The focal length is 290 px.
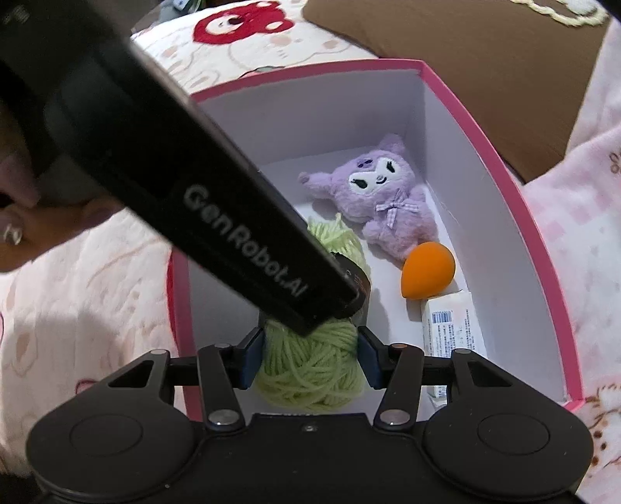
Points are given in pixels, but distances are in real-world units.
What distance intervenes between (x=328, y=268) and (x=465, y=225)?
0.189 meters

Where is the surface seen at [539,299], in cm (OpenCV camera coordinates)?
(13.7, 1.8, 13.0)

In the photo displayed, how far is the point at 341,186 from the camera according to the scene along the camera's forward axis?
233 millimetres

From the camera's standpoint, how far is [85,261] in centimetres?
25.2

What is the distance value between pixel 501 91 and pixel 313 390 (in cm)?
31.1

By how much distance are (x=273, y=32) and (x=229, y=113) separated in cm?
37.4

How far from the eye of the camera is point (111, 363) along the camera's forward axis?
213 millimetres

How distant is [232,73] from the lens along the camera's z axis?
14.51 inches

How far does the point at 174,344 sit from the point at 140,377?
16.5cm

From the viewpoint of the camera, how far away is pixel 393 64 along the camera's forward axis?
19.2 centimetres

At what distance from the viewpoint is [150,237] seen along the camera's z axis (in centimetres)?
26.1

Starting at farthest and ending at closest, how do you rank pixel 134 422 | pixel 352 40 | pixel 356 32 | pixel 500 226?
pixel 352 40 > pixel 356 32 > pixel 500 226 > pixel 134 422

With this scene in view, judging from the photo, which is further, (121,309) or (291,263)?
(121,309)

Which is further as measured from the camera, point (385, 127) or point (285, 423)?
point (385, 127)

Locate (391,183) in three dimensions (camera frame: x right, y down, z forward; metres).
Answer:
(0.068, -0.070, 0.225)

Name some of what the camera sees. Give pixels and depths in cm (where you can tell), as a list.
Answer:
- orange egg-shaped sponge (427, 271): 20.1 cm
- brown cushion (484, 46)
- purple plush toy (384, 193): 22.5 cm
- light-green yarn skein (310, 368): 11.9 cm
- white printed packet (454, 325): 19.6 cm
- pink box (526, 216): 13.4 cm

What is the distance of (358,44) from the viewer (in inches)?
14.87

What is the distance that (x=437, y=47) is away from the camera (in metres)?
0.245
